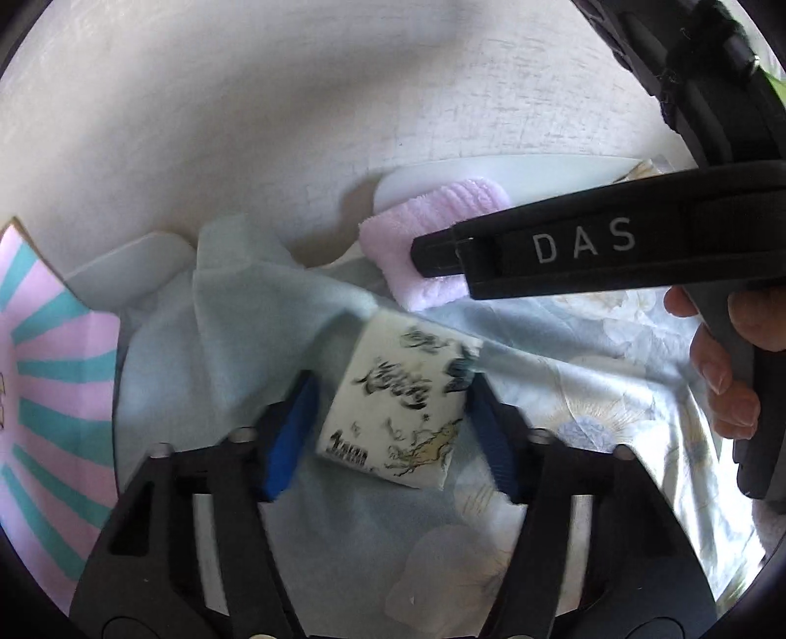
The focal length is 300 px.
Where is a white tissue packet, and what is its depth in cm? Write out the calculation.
Location: (400, 409)
Opposite edges: (342, 377), (461, 421)
Apparent size = √((461 − 342)² + (421 − 377)²) = 127 px
Physical size ≈ 4.6 cm
Depth = focal length × physical size / apparent size = 300 × 4.6 / 127 = 10.9 cm
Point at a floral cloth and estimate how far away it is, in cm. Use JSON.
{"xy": [590, 394], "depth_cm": 12.3}
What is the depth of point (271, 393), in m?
0.12
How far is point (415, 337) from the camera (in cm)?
11.3
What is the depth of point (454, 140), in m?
0.13
